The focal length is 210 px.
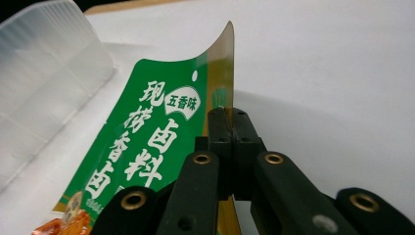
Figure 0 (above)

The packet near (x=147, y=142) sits 19.2cm from the camera.
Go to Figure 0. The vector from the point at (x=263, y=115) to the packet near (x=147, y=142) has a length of 10.5cm.
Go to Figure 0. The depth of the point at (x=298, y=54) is 20.6cm.
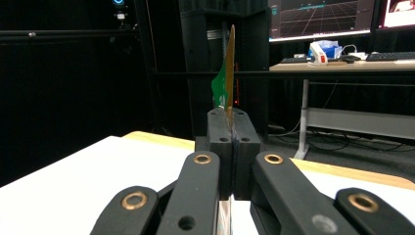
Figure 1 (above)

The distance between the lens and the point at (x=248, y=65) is 195.2cm.
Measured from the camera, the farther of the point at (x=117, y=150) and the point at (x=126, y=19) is the point at (x=126, y=19).
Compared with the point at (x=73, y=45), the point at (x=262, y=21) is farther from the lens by 35.6cm.
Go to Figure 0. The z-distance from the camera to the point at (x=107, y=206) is 5.5cm.
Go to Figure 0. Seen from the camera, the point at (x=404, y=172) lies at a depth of 12.2cm.
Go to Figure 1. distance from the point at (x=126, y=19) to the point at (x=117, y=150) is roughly 109.6cm
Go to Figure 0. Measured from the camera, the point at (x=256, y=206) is 7.6cm away.
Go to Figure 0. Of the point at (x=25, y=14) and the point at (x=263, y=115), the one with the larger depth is the point at (x=25, y=14).
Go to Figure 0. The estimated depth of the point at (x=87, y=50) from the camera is 25.5cm.
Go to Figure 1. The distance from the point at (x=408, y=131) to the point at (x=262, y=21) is 118.4cm.
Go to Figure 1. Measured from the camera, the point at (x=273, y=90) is 199.2cm away.
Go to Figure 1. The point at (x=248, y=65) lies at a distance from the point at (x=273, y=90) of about 33.8cm.
